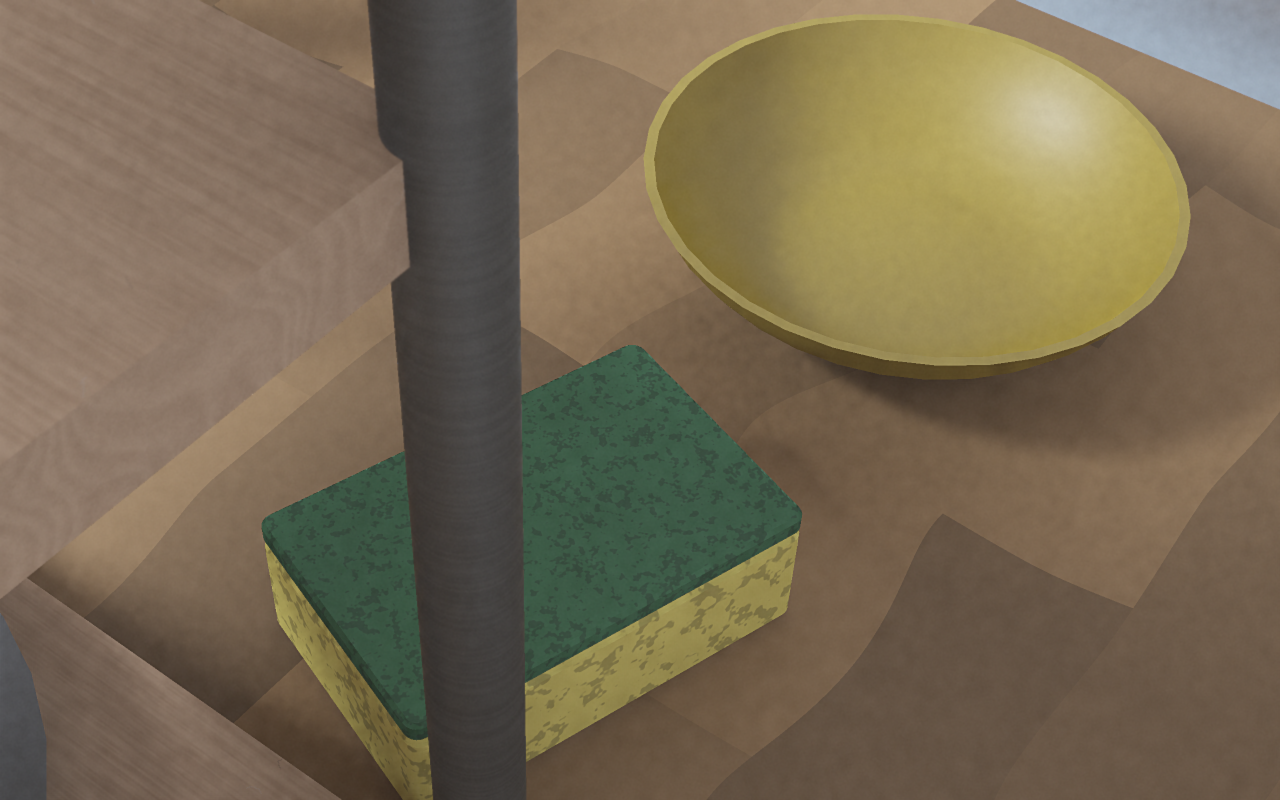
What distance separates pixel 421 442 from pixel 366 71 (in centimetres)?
36.1

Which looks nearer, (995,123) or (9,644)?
(9,644)

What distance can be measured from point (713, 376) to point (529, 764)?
13.5cm

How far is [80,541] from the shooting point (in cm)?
46.2

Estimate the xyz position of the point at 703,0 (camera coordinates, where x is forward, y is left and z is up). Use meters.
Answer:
(0.638, -0.022, 0.140)

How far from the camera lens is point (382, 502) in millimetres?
425

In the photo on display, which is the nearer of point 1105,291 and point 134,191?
point 134,191

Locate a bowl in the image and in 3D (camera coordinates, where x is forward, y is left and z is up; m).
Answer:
[916,195], at (0.563, -0.085, 0.063)

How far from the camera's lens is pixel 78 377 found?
199 millimetres

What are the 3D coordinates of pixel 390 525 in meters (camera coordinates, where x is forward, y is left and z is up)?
(0.420, 0.058, -0.029)

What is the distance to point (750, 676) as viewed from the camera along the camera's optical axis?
1.449 ft

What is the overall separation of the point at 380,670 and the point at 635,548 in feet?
0.21

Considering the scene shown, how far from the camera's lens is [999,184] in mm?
564

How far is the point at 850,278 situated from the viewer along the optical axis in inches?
21.08

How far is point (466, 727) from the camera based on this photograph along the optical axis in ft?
1.04

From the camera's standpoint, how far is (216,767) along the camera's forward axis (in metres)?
0.40

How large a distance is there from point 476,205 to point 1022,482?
289mm

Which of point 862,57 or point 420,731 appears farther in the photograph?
point 862,57
